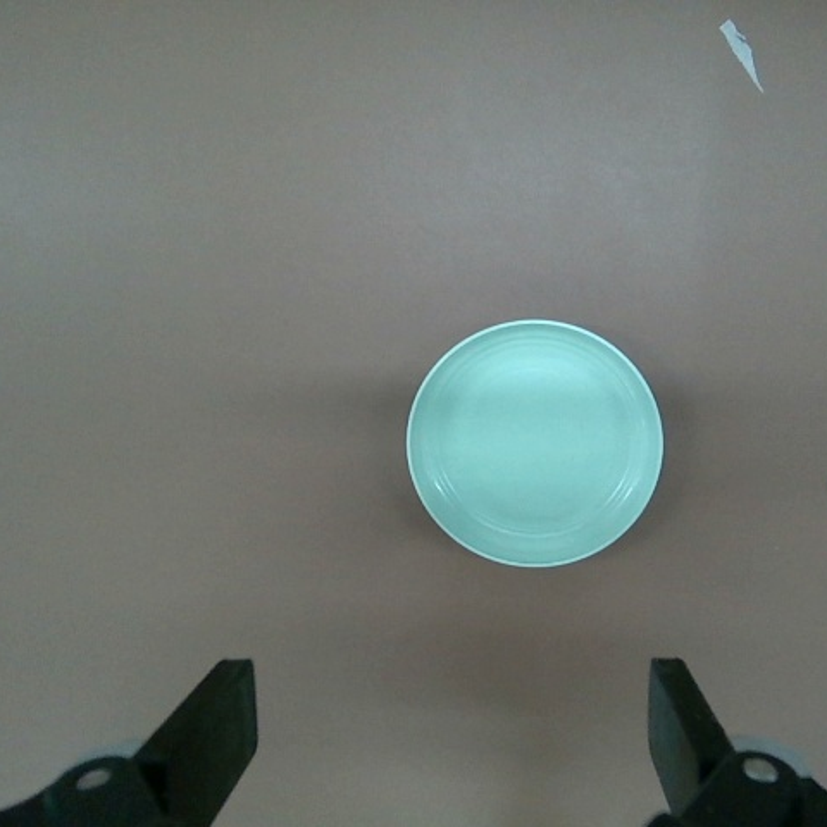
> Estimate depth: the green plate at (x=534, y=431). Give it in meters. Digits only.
0.535
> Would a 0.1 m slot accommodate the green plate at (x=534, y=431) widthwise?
no
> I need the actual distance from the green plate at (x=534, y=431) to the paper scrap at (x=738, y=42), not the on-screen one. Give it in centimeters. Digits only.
31.7
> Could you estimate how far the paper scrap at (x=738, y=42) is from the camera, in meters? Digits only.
0.469
